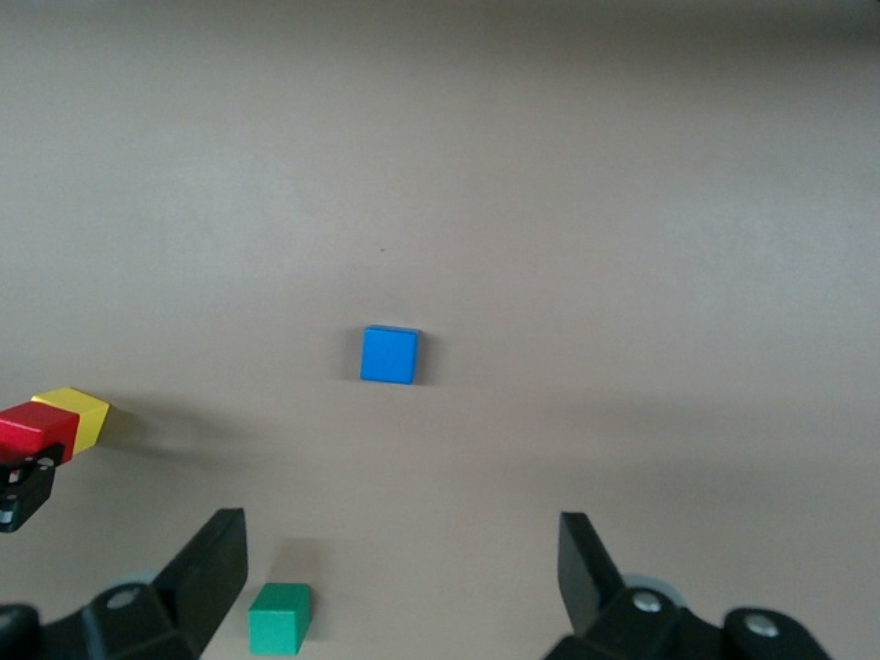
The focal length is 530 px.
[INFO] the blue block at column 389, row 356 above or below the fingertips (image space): Above.
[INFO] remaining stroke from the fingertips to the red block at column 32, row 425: 29 centimetres.
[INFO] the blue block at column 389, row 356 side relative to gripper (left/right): Left.
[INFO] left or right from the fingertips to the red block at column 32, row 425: Left.
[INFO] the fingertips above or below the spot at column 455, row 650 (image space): Above.
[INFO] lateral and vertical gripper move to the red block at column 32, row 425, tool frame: Left 34 centimetres, down 5 centimetres.
